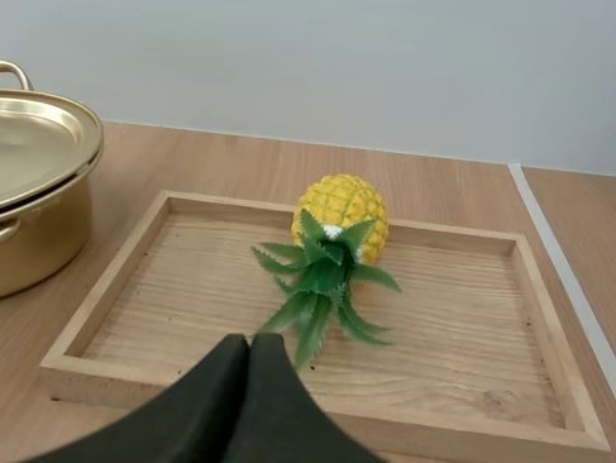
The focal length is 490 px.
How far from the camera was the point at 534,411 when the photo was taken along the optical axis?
245 millimetres

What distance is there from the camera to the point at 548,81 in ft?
1.40

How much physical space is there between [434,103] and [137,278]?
0.997 ft

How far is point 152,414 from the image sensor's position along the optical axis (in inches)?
2.91

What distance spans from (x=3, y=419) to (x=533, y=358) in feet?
0.90

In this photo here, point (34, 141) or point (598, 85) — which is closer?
point (34, 141)

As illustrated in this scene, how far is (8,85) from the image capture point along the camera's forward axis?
0.49m

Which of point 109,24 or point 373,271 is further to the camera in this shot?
point 109,24

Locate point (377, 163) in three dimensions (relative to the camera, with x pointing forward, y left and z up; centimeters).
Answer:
(46.0, -6.5, 6.4)

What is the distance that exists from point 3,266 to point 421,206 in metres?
0.30

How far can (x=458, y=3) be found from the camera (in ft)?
1.30

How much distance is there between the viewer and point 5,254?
269 millimetres

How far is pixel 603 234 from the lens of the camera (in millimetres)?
390

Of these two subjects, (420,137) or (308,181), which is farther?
(420,137)

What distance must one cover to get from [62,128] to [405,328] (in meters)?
0.26

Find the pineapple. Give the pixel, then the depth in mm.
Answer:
(337, 216), 277 mm

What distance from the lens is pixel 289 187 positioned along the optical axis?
417 mm

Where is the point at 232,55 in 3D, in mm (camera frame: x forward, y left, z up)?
(443, 69, 161)
